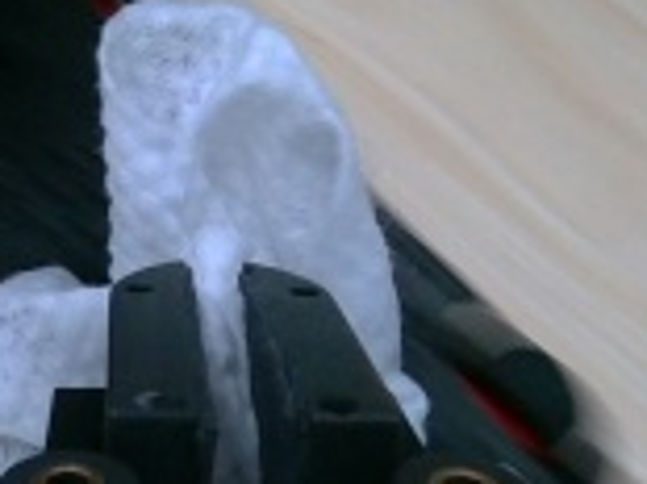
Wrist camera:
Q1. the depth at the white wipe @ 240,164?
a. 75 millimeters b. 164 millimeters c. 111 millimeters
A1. c.

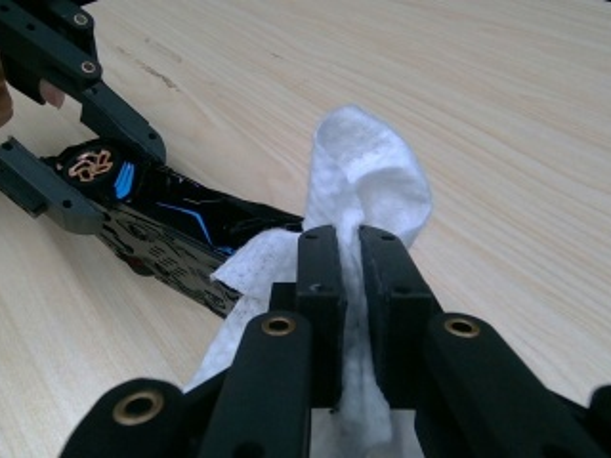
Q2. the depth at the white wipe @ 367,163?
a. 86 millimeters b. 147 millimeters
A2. b.

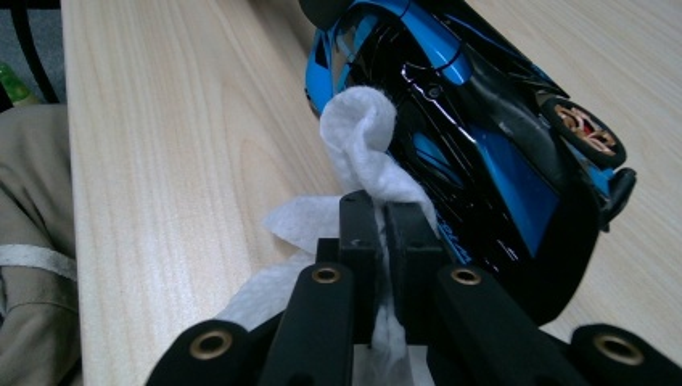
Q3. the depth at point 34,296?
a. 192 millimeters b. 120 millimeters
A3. a.

